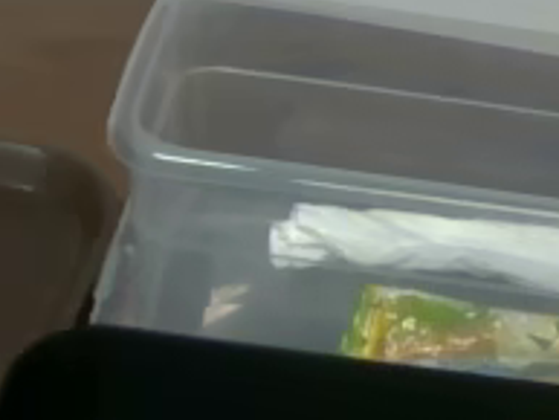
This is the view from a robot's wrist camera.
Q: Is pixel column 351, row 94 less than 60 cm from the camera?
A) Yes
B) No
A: A
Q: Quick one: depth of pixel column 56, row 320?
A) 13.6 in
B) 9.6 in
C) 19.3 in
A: A
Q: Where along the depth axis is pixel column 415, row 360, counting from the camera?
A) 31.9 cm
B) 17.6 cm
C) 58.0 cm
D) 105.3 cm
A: A
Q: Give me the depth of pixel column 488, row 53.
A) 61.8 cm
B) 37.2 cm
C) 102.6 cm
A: B
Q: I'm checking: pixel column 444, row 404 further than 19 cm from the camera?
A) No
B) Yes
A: B
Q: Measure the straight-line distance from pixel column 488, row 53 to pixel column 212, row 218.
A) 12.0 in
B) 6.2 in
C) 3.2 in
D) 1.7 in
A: B
